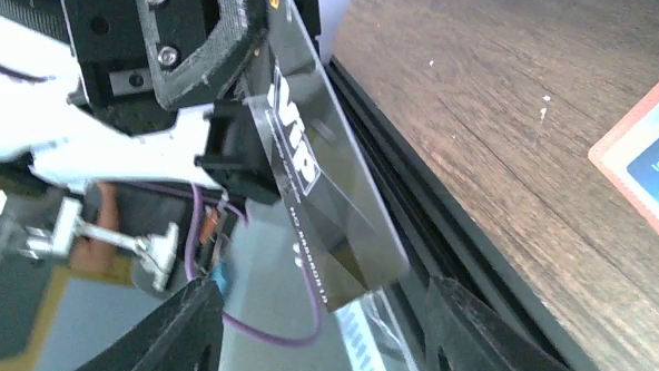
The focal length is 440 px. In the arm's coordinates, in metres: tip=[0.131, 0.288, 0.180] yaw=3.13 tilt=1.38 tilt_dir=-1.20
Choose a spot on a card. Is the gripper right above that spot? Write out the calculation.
Card: at (635, 155)
Where the gripper would land: (333, 305)
Error right in the image: about 0.014 m
Error up in the image: about 0.090 m
Image right, in the arm's axes = (cos(yaw), sin(yaw)) = (cos(3.13), sin(3.13)) = (-1.000, 0.012)
Image up, in the arm's axes = (-sin(yaw), cos(yaw)) = (-0.012, -1.000)
Move = error right * image right + error up * image up = 0.014 * (-1.000, 0.012) + 0.090 * (-0.012, -1.000) = (-0.015, -0.090) m
Target = tip + move = (0.131, 0.288) + (-0.015, -0.090) = (0.116, 0.198) m
Length of the move = sqrt((-0.015)^2 + (-0.090)^2) = 0.091 m
Lined up (within 0.02 m)? 0.091 >= 0.02, so no
